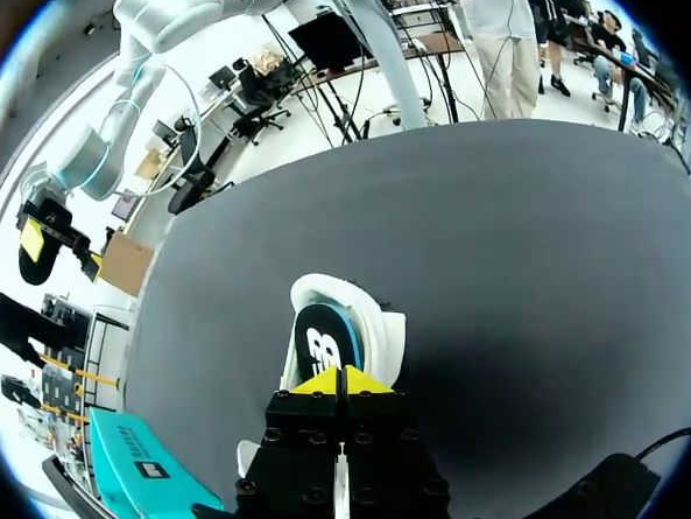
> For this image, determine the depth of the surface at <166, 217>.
Approx. 2.45 meters
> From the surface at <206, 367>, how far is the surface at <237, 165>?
Approx. 3.04 meters
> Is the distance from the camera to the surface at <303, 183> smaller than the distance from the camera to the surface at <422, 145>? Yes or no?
No
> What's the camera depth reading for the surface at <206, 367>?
Approx. 0.34 meters
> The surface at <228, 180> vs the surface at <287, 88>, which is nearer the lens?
The surface at <228, 180>
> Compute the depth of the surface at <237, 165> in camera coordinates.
Approx. 2.78 meters
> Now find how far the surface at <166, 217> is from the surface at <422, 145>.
Approx. 3.17 meters
